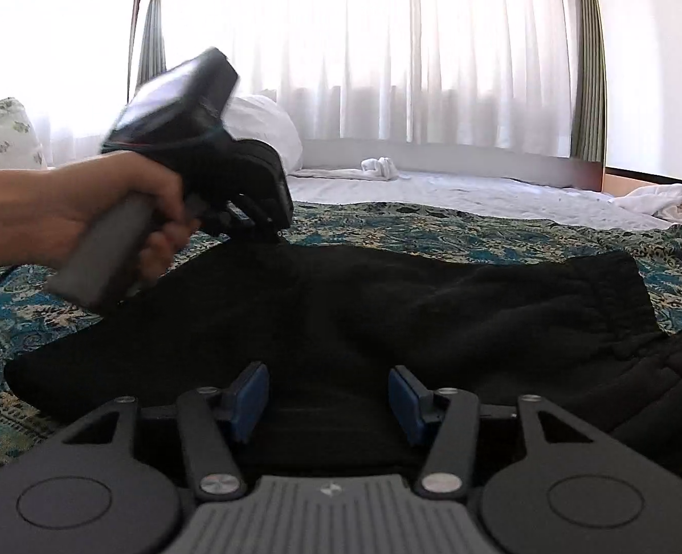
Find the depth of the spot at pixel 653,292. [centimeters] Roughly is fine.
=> 29 centimeters from the camera.
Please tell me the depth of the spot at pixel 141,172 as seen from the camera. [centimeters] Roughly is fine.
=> Approximately 20 centimeters.
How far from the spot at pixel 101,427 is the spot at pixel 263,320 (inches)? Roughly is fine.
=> About 4 inches, straight-line.
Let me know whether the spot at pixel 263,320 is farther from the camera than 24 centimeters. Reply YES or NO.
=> NO
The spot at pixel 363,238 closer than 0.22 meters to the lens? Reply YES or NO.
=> NO
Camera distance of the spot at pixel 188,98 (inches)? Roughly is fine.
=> About 9 inches from the camera.
